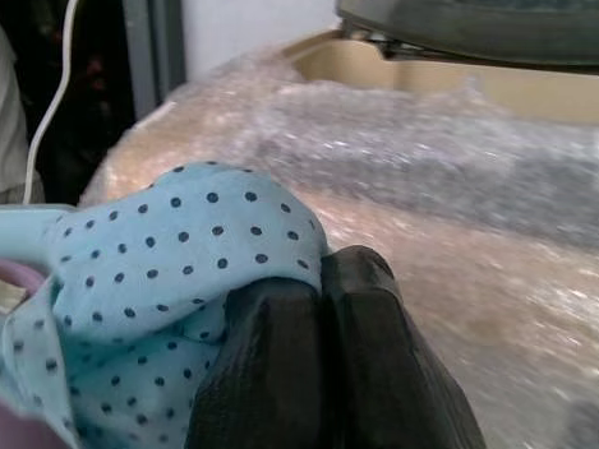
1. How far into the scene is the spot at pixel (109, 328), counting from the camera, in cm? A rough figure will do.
Around 9cm
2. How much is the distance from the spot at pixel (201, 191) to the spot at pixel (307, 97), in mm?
Around 237mm
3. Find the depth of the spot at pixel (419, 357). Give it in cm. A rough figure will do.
Around 7cm
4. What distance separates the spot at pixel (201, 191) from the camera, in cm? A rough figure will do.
Around 10cm
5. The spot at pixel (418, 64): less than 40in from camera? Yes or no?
Yes
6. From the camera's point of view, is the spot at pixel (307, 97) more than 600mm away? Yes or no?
No
